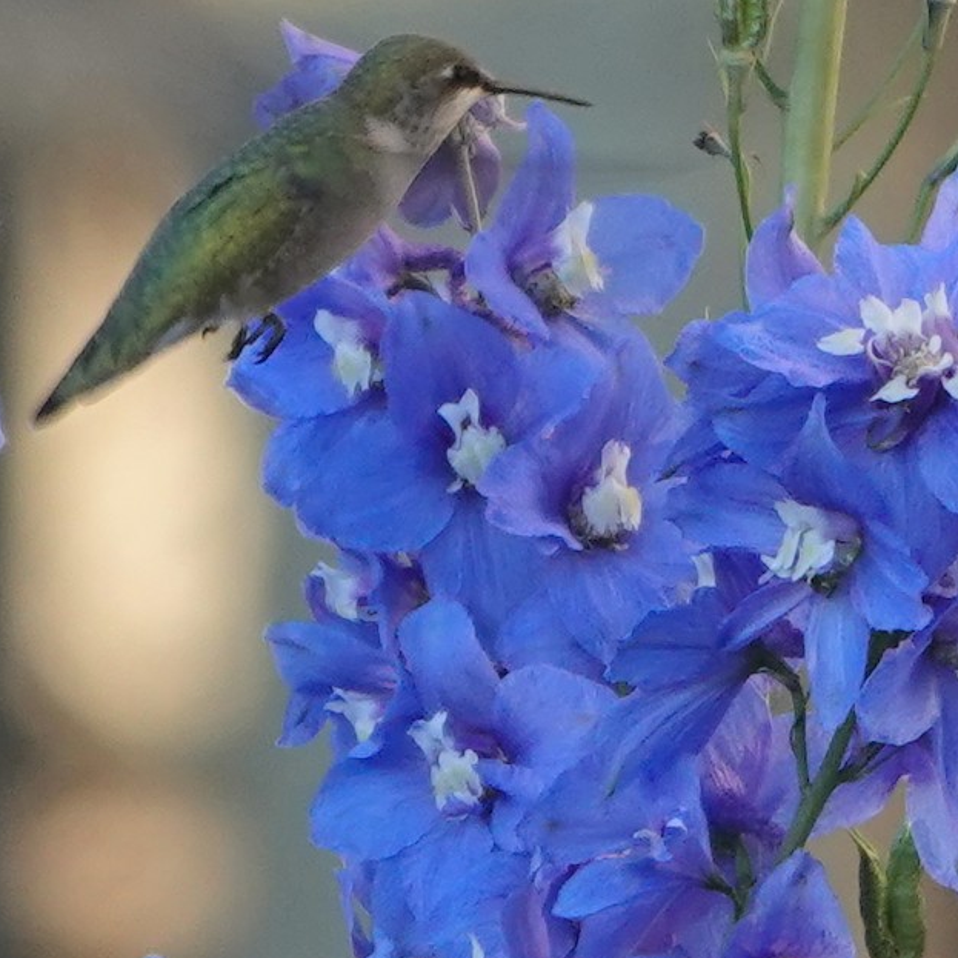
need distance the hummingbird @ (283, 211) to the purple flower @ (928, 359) I'd say 11.7 centimeters.
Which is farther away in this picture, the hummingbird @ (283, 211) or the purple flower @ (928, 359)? The hummingbird sits farther back.
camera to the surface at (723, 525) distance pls Roughly 36.2 centimeters from the viewpoint.
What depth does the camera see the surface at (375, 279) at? It's roughly 41.9 centimeters from the lens.
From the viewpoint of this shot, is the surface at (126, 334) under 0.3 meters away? no
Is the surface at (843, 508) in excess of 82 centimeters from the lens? no
